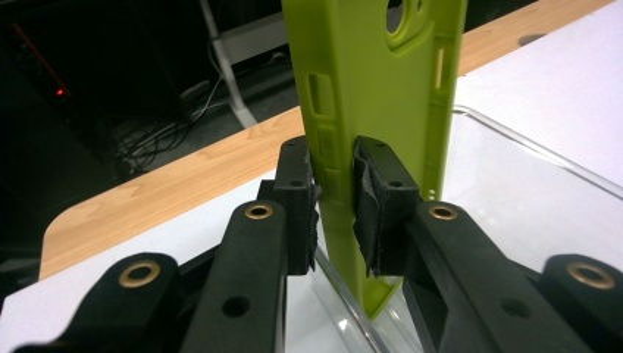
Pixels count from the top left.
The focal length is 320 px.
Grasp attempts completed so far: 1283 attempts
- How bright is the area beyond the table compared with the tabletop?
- Much darker
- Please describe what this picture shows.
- A black two-fingered gripper holds a green phone case upright over a clear plastic item on a white-topped table with a wood-coloured edge.
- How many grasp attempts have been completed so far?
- 1283 attempts
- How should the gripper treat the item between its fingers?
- Hold it firmly enough that it doesn't slip, but don't squeeze so hard that it bends.
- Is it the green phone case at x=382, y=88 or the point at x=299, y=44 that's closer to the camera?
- The point at x=299, y=44
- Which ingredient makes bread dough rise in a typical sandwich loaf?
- Yeast
